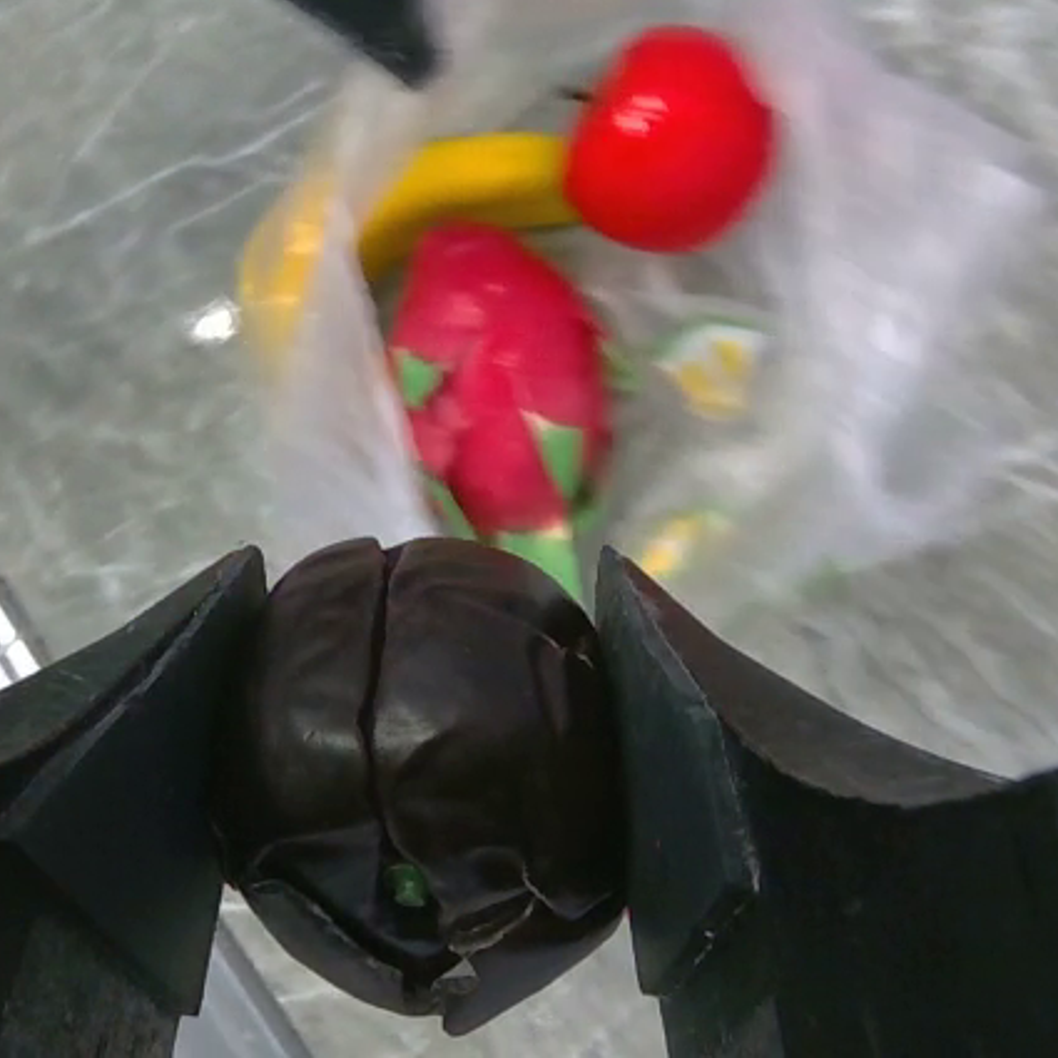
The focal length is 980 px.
Q: For a robot that picked up the plastic bag at [860, 267], which way would it carry it to reach the red fruit at [673, 148], left or right in the frame?
1) left
2) right
A: 1
Q: Is the red fruit at [673, 148] less than 4 cm in width?
1) Yes
2) No
A: 2
